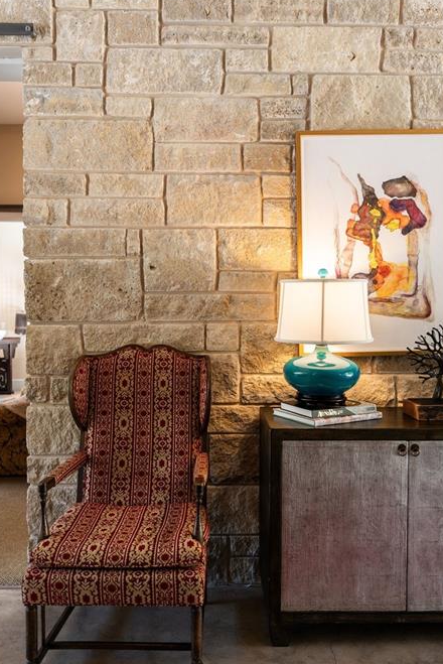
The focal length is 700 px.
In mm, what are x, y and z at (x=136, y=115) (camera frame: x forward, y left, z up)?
(3042, 369, 938)

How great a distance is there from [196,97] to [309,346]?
1.18 m

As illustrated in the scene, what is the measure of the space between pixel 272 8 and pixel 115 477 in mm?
2095

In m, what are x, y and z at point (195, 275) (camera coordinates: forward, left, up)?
(3.08, 0.11, 0.25)

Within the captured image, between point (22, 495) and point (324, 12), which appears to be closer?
point (324, 12)

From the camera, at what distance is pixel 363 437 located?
255 cm

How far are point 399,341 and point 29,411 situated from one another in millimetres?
1655

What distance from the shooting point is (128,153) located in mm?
3050

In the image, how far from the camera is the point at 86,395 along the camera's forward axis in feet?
9.41

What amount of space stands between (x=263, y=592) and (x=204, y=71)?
2257 millimetres

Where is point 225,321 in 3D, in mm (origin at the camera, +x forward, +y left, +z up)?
(3093, -16, 44)

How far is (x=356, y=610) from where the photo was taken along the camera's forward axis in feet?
8.48

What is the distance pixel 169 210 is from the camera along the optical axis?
10.1 feet

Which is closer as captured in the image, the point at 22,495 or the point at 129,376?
the point at 129,376

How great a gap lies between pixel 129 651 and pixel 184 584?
1.64ft

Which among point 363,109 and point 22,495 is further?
point 22,495

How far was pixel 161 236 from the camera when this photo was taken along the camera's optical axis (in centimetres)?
307

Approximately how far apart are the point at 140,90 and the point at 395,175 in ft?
3.82

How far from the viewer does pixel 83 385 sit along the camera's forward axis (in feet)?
9.39

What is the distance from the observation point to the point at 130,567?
224 centimetres

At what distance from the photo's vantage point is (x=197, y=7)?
9.93 feet
